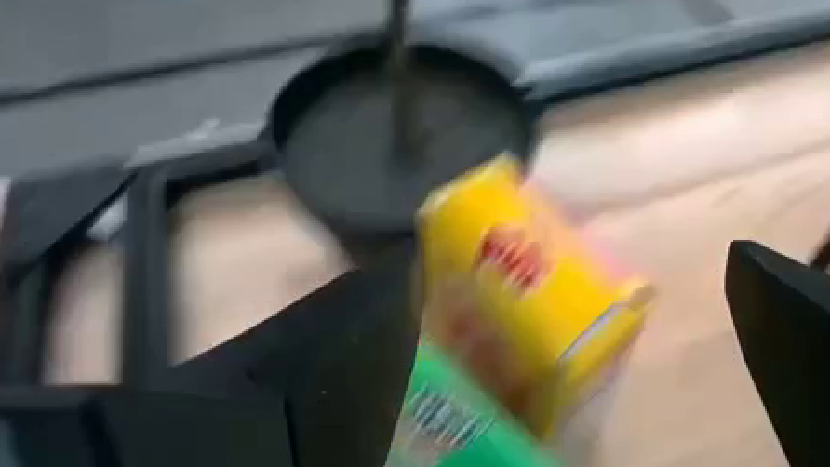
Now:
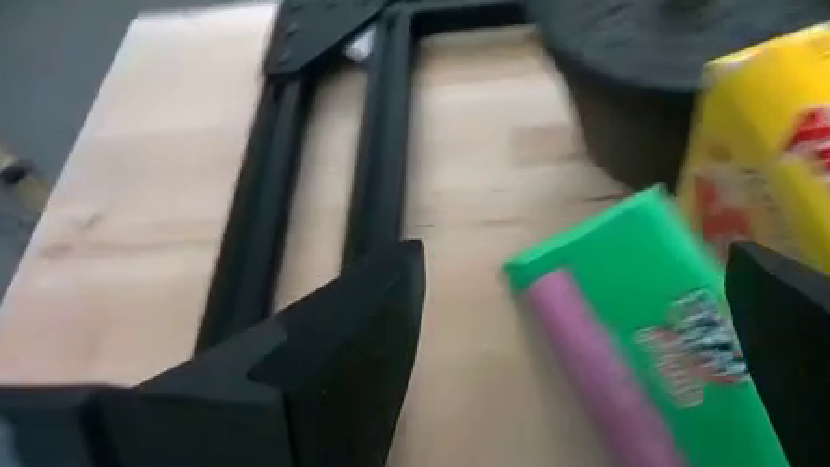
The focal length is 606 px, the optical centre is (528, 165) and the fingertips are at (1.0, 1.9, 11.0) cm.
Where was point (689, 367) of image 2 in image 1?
[425, 442]
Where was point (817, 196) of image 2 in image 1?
[506, 291]
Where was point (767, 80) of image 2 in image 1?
[463, 210]
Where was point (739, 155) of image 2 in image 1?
[455, 269]
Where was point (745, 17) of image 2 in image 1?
[451, 156]
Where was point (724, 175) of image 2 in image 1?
[451, 285]
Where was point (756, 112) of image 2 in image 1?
[458, 235]
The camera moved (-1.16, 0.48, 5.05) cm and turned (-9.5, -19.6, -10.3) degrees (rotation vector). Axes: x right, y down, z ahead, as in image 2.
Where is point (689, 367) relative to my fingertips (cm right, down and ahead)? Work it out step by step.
In image 1: (425, 442)
Lens distortion: small
Without the rotation = (425, 442) rotated by (9.5, 19.6, 10.3) degrees = (597, 323)
Parallax in x = 597 - 689 = -92 px
Pixels from centre = 597 - 528 = 69 px
Depth = (focal length * move right - pixels from centre * move ahead) / parallax = (606 * (-1.16) - 69 * 5.05) / (-92) = (-702.96 - 348.45) / (-92) = -1051.41 / (-92) = 11.4 cm
Right of the camera = (x - centre x) * depth / focal length = (689 - 528) * 11.4 / 606 = 3.0 cm
Down from the camera = (y - centre y) * depth / focal length = (367 - 165) * 11.4 / 606 = 3.8 cm
Offset = (right, down, depth) - fingertips = (3.0, 3.8, 11.4) - (1.0, 1.9, 11.0) = (2.0, 1.9, 0.4) cm
Would closing now pinch that exact spot? no
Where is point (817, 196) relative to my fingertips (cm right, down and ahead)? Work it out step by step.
In image 1: (506, 291)
Lens distortion: small
Without the rotation = (506, 291) rotated by (9.5, 19.6, 10.3) degrees = (703, 204)
Parallax in x = 703 - 817 = -114 px
Pixels from centre = 703 - 528 = 175 px
Depth = (focal length * move right - pixels from centre * move ahead) / parallax = (606 * (-1.16) - 175 * 5.05) / (-114) = (-702.96 - 883.75) / (-114) = -1586.71 / (-114) = 13.9 cm
Right of the camera = (x - centre x) * depth / focal length = (817 - 528) * 13.9 / 606 = 6.6 cm
Down from the camera = (y - centre y) * depth / focal length = (196 - 165) * 13.9 / 606 = 0.7 cm
Offset = (right, down, depth) - fingertips = (6.6, 0.7, 13.9) - (1.0, 1.9, 11.0) = (5.6, -1.2, 2.9) cm
Would closing now pinch that exact spot? no
